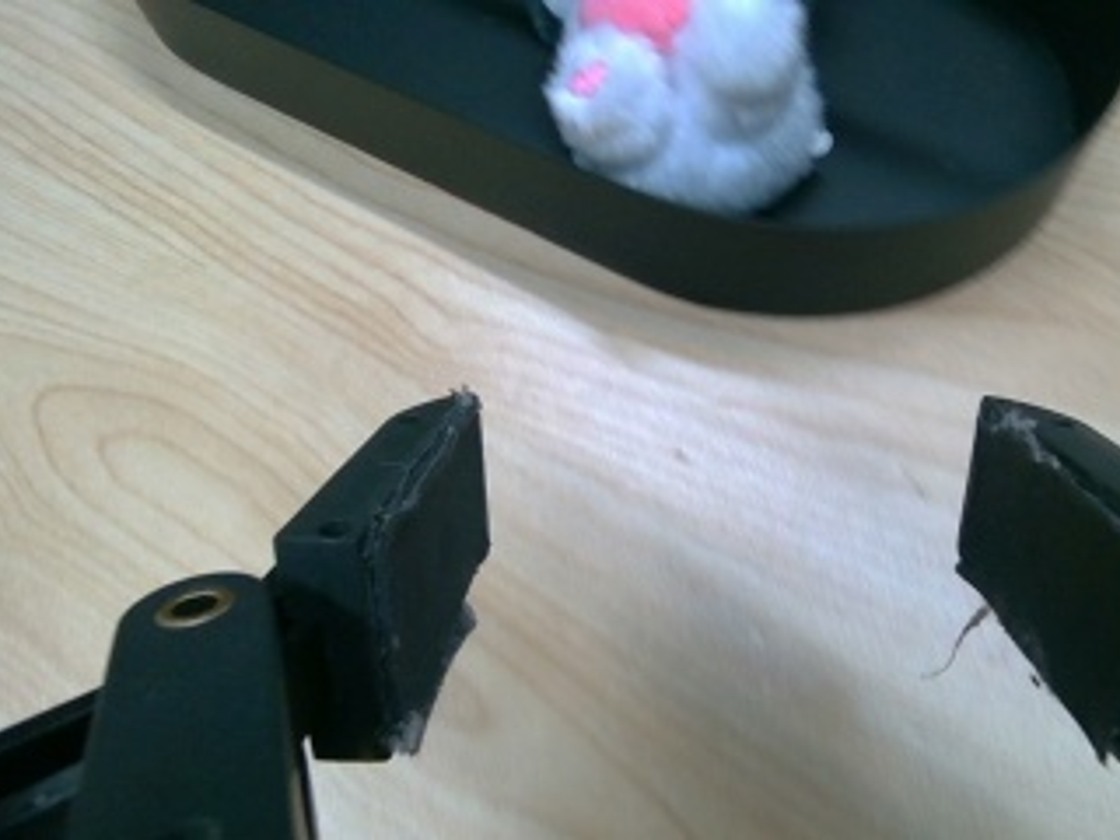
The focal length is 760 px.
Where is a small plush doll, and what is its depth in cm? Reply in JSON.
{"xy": [684, 96], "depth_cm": 14.4}
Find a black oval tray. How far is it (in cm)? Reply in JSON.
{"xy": [971, 85], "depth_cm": 20.4}
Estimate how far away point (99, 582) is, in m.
0.145
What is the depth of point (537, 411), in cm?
16.1
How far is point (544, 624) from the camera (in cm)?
13.9
